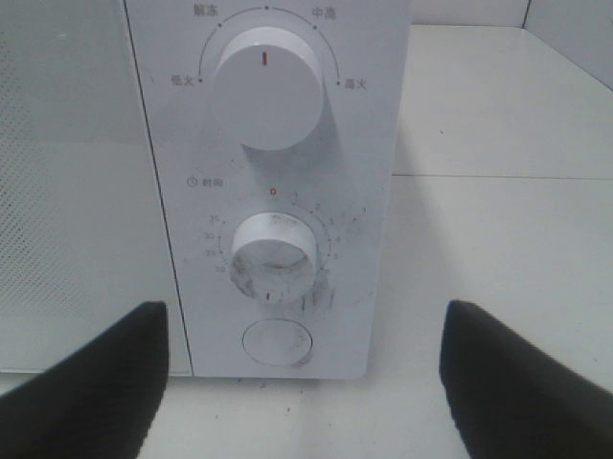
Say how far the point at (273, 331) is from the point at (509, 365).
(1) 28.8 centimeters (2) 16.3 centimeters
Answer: 2
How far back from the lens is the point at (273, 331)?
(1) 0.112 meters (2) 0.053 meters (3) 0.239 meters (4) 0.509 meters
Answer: 3
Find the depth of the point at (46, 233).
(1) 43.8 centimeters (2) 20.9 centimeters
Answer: 2
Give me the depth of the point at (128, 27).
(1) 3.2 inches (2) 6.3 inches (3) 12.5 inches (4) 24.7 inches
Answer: 2
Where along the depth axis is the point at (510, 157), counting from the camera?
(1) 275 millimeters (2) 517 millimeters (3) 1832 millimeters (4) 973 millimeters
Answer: 2
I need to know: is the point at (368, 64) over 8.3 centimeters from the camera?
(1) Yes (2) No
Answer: 1
